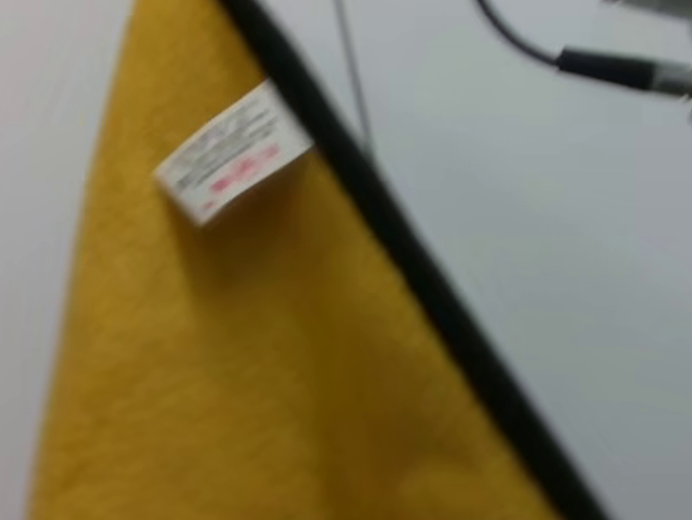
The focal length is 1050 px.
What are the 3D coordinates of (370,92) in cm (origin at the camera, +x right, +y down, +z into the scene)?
(1.5, -9.7, 61.5)

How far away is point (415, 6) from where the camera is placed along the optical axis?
0.671 metres

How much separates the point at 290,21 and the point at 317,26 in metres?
0.019

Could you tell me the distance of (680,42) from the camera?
85.8 centimetres

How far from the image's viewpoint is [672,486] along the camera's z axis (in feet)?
2.081

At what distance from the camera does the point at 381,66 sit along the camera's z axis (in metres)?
0.629

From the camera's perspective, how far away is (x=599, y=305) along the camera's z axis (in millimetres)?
665

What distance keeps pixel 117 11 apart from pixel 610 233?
0.349 metres

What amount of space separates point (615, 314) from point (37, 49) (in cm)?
37.9

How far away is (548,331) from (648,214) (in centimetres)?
16.5

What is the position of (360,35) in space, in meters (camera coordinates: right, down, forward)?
(0.009, -0.132, 0.629)

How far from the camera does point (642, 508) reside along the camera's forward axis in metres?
0.609

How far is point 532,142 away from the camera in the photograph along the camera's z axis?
69.0cm

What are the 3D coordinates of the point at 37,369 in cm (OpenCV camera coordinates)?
(-13.1, 4.7, 45.3)

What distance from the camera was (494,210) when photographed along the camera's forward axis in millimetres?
640

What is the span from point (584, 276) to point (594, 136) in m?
0.121

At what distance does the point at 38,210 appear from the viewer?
48.4 centimetres

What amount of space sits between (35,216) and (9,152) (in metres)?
0.032
